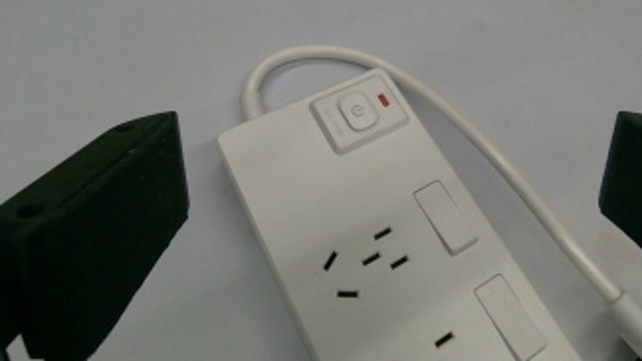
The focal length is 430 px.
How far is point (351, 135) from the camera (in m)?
0.19
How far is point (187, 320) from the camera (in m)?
0.17
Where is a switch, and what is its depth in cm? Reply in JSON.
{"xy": [450, 225], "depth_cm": 17.4}
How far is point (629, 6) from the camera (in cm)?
28.4
